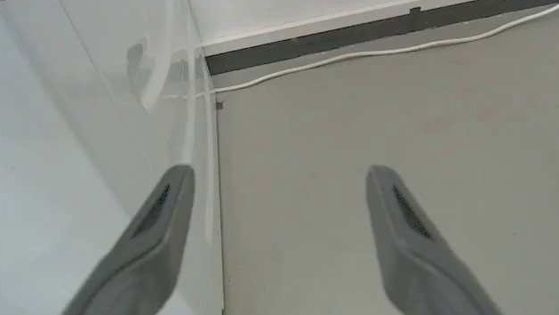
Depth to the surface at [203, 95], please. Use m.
0.664 meters
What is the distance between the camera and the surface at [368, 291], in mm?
503 millimeters
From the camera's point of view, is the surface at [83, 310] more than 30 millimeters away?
yes
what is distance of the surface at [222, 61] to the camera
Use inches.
31.8 inches
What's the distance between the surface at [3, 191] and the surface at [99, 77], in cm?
8.7 centimeters
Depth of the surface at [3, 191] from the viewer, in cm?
24.7 centimeters
